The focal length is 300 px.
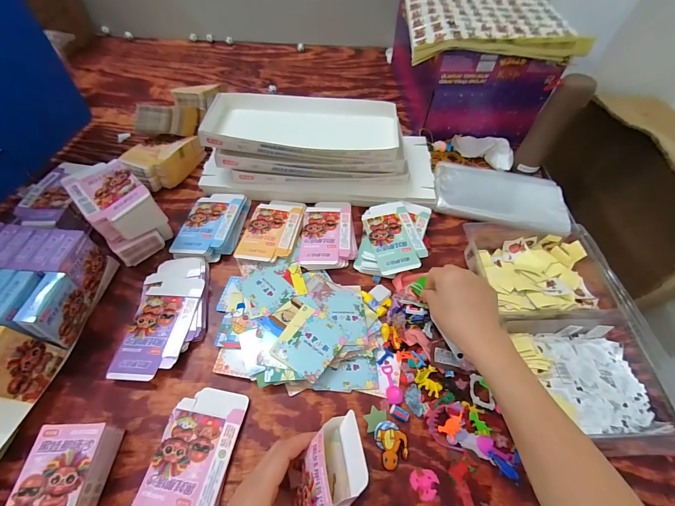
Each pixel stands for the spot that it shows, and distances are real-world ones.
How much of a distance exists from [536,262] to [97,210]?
0.677 meters

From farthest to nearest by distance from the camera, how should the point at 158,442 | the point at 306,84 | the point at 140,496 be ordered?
the point at 306,84
the point at 158,442
the point at 140,496

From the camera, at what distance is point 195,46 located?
967 mm

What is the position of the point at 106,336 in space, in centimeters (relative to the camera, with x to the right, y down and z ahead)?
(-33.4, 12.1, 43.5)

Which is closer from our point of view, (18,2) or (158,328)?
(158,328)

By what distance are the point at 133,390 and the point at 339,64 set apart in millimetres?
954

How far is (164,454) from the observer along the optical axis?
0.343m

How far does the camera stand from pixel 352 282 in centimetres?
49.2

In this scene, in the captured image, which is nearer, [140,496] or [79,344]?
[140,496]

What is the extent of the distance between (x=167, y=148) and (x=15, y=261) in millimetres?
296

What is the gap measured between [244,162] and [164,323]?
29.2cm

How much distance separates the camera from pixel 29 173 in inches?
22.95

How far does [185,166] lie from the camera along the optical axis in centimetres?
60.4

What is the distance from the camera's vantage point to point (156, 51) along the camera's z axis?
934 mm

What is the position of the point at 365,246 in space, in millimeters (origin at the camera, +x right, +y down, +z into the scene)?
(47, -12, 512)

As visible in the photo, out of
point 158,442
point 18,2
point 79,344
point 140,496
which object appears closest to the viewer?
point 140,496

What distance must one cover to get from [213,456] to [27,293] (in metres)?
0.296

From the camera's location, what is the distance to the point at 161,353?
1.328 ft

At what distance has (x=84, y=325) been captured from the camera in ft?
1.392

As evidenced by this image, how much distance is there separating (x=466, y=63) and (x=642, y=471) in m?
0.661

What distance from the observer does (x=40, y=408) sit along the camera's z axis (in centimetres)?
36.2

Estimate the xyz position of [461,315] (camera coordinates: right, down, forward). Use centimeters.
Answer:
(13.9, 7.0, 33.8)

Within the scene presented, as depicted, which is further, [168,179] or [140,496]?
[168,179]
